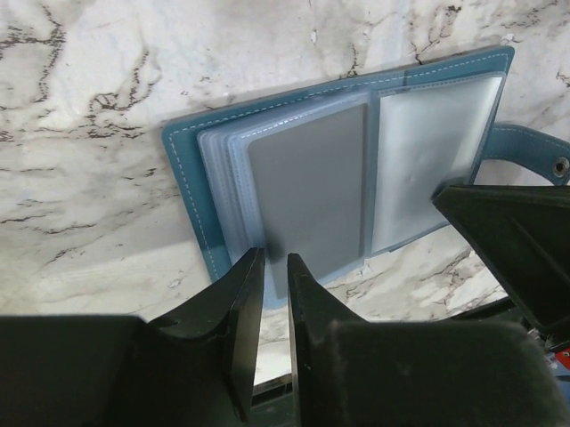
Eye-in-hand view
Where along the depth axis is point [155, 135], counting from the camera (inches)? 5.0 inches
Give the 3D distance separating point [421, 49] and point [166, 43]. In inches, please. 4.1 inches
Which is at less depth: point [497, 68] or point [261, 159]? point [261, 159]
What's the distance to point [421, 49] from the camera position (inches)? 5.8 inches
